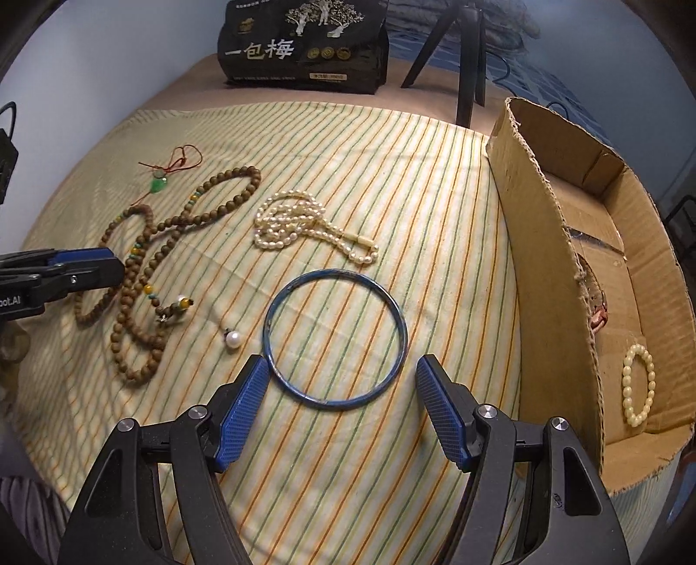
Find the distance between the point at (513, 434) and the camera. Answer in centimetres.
Close to 5.9 cm.

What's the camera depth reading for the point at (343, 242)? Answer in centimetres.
Close to 15.2 cm.

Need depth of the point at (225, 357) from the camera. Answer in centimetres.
Approximately 12.4 cm.

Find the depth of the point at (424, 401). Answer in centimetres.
Its depth is about 10.4 cm.

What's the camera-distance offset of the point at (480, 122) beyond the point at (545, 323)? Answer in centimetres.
14.6 cm more distance.

